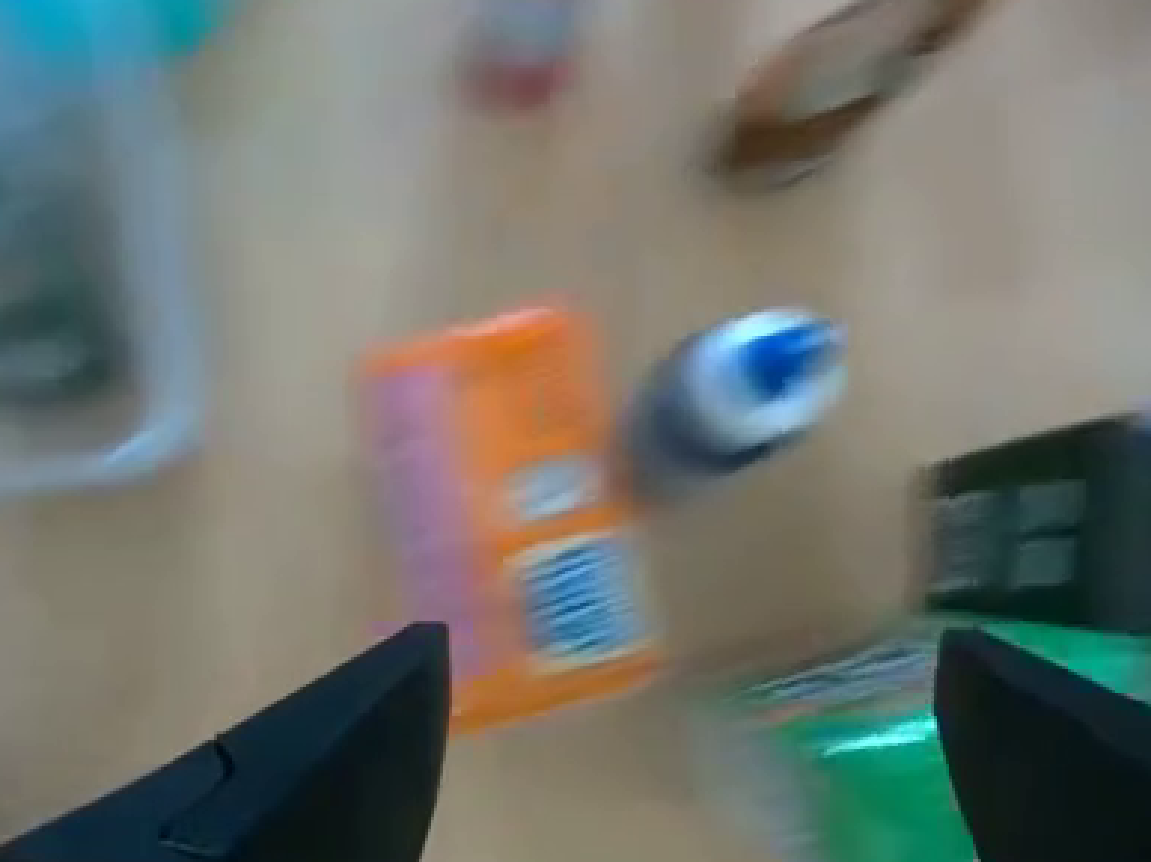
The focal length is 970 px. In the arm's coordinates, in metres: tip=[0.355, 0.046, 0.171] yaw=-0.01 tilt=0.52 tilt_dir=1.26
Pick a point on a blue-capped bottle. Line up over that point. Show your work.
Blue-capped bottle: pixel (748, 384)
Spot straight below the gripper: (604, 660)
Error right in the picture ~ 0.035 m
Error up in the picture ~ 0.057 m
Picture right, in the arm's axes = (cos(yaw), sin(yaw)) = (cos(-0.01), sin(-0.01)) = (1.000, -0.010)
Picture up, in the arm's axes = (-sin(yaw), cos(yaw)) = (0.010, 1.000)
Move = error right * picture right + error up * picture up = 0.035 * (1.000, -0.010) + 0.057 * (0.010, 1.000) = (0.036, 0.057) m
Target = tip + move = (0.355, 0.046) + (0.036, 0.057) = (0.391, 0.103) m
Length of the move = sqrt(0.036**2 + 0.057**2) = 0.067 m
Lined up already (within 0.02 m)? 0.067 >= 0.02, so no
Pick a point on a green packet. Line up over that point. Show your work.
Green packet: pixel (819, 747)
Spot straight below the gripper: (604, 660)
Error right in the picture ~ 0.041 m
Error up in the picture ~ -0.017 m
Picture right, in the arm's axes = (cos(yaw), sin(yaw)) = (cos(-0.01), sin(-0.01)) = (1.000, -0.010)
Picture up, in the arm's axes = (-sin(yaw), cos(yaw)) = (0.010, 1.000)
Move = error right * picture right + error up * picture up = 0.041 * (1.000, -0.010) + (-0.017) * (0.010, 1.000) = (0.041, -0.017) m
Target = tip + move = (0.355, 0.046) + (0.041, -0.017) = (0.396, 0.029) m
Length of the move = sqrt(0.041**2 + (-0.017)**2) = 0.044 m
Lined up already (within 0.02 m)? 0.044 >= 0.02, so no
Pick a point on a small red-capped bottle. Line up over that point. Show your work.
Small red-capped bottle: pixel (521, 46)
Spot straight below the gripper: (604, 660)
Error right in the picture ~ -0.009 m
Error up in the picture ~ 0.173 m
Picture right, in the arm's axes = (cos(yaw), sin(yaw)) = (cos(-0.01), sin(-0.01)) = (1.000, -0.010)
Picture up, in the arm's axes = (-sin(yaw), cos(yaw)) = (0.010, 1.000)
Move = error right * picture right + error up * picture up = -0.009 * (1.000, -0.010) + 0.173 * (0.010, 1.000) = (-0.007, 0.173) m
Target = tip + move = (0.355, 0.046) + (-0.007, 0.173) = (0.348, 0.219) m
Length of the move = sqrt((-0.007)**2 + 0.173**2) = 0.173 m
Lined up already (within 0.02 m)? 0.173 >= 0.02, so no
